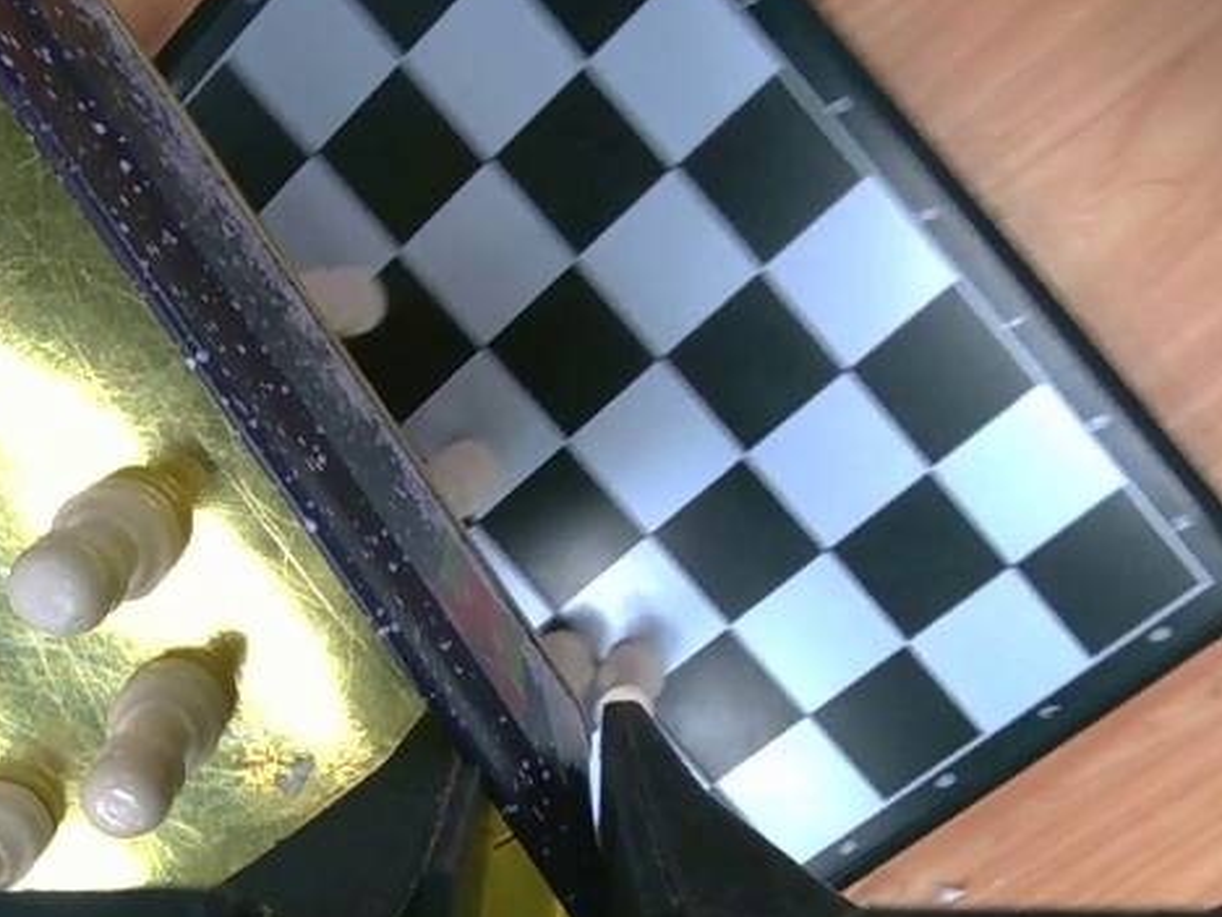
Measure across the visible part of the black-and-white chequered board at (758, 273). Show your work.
Real size ≈ 12.7 cm
Edge pixels: (504, 480), (920, 143)
Apparent size = √((920 - 504)² + (480 - 143)²) = 535 px
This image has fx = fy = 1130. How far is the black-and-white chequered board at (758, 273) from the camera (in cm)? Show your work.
Distance = focal length · real size / apparent size = 1130 · 12.7 / 535 = 26.8 cm
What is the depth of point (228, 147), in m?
0.281
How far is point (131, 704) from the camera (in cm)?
15.5
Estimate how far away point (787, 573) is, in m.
0.286
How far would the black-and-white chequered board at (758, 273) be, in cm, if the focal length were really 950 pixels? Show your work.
Distance = focal length · real size / apparent size = 950 · 12.7 / 535 = 22.6 cm
